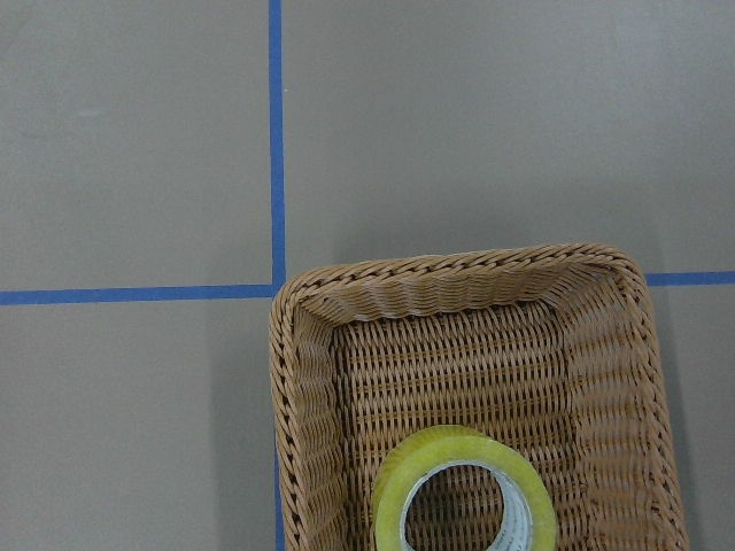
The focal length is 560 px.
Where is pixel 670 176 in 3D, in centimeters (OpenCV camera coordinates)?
(21.4, -8.4, 46.6)

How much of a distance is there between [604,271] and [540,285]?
0.141ft

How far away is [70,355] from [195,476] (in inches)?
4.97

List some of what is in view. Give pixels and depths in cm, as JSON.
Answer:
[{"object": "tape", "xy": [465, 498], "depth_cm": 39.9}]

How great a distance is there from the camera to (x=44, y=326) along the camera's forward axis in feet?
1.326

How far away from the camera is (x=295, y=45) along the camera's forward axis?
0.456 meters

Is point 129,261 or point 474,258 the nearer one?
point 474,258

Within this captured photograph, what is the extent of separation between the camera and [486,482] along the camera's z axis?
0.398m

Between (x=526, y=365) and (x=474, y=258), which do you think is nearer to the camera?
(x=474, y=258)

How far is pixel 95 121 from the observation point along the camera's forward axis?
43.2 centimetres

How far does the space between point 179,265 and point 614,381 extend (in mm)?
322

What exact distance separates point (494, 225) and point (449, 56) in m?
0.148

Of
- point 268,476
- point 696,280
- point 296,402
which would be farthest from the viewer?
point 696,280

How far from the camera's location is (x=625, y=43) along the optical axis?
0.482 metres

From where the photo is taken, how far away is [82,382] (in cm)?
40.0

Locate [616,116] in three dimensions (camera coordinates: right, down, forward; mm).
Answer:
(171, -135, 470)

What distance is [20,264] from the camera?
41.0 cm

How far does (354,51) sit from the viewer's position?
0.460m
